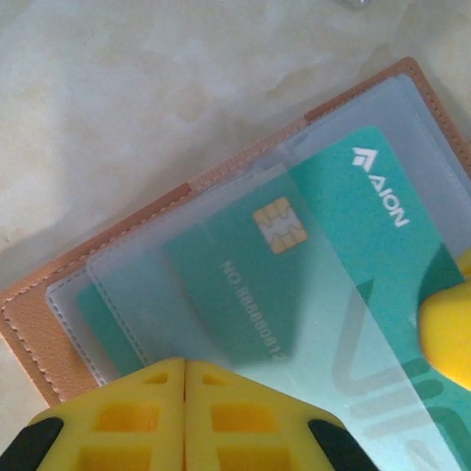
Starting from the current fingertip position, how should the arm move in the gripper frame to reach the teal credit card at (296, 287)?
Right 2.5 cm, up 2.3 cm and forward 0.5 cm
